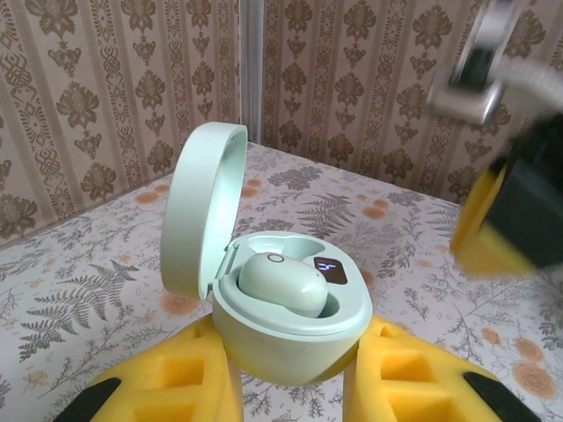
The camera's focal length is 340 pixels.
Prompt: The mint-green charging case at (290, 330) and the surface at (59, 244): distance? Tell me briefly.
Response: roughly 54.1 cm

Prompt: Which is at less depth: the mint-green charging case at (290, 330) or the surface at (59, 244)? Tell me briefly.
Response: Should be the mint-green charging case at (290, 330).

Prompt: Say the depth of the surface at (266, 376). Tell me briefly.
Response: Roughly 7.2 cm.

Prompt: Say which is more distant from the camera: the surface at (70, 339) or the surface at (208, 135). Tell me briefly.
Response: The surface at (70, 339) is farther.

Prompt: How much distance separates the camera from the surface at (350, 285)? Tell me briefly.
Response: About 9.0 cm.

